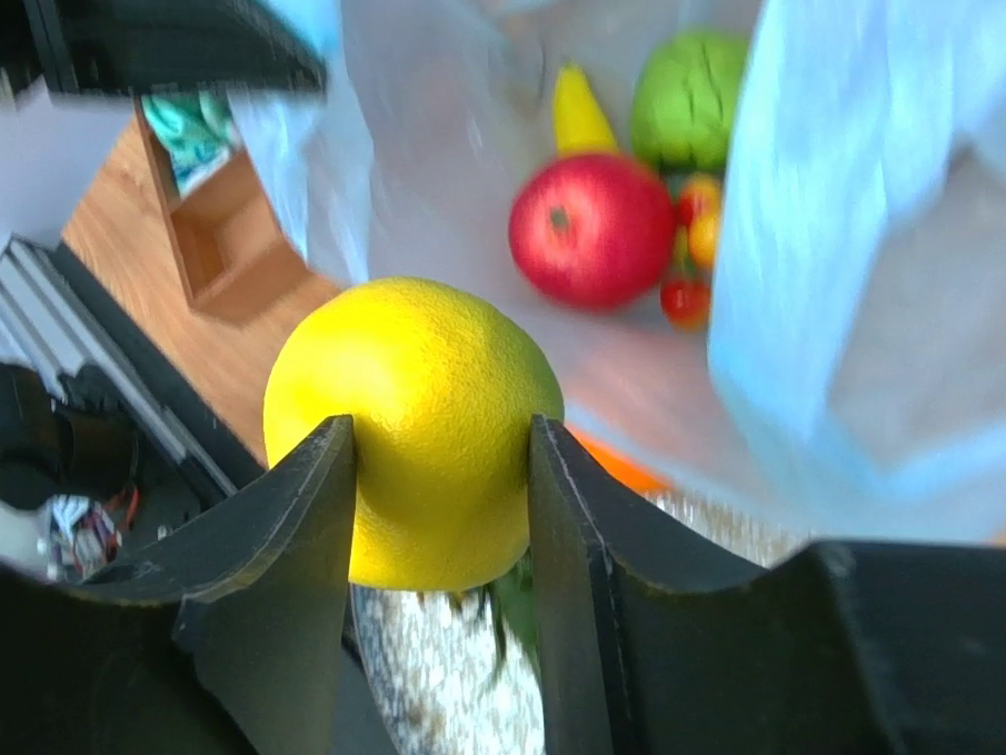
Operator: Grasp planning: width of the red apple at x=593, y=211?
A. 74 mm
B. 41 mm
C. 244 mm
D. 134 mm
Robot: A
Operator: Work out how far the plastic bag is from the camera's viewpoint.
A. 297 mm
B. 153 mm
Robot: A
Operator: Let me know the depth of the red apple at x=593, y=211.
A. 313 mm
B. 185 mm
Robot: A
